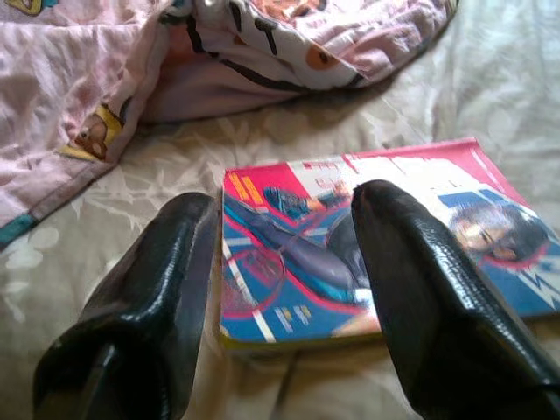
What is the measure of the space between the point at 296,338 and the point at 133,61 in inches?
10.53

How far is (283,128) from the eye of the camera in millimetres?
319

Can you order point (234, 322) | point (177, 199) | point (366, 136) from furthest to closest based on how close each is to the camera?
point (366, 136) → point (234, 322) → point (177, 199)

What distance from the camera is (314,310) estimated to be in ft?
0.629

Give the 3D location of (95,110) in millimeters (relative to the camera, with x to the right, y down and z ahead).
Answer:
(-165, -86, 319)

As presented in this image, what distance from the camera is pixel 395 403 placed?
169 mm

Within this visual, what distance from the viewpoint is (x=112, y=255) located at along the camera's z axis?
24.8 centimetres

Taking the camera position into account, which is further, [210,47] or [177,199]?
[210,47]

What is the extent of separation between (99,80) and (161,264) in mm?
331

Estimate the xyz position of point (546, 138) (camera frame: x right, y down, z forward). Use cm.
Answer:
(21.9, -5.4, 28.1)

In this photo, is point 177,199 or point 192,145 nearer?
point 177,199

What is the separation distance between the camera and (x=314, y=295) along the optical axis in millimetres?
198

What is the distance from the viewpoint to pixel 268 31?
0.294 meters

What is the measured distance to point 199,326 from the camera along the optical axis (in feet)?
0.276

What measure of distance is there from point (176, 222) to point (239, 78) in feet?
0.912

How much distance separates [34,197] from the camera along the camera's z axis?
278mm

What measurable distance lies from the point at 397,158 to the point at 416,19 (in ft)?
0.622

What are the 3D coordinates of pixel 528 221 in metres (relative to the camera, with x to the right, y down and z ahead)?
(0.160, 0.011, 0.220)

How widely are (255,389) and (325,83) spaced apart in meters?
0.252

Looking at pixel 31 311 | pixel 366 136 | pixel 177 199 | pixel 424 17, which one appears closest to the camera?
pixel 177 199

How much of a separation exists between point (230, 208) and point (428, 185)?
144 millimetres

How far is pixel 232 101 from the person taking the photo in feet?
1.097
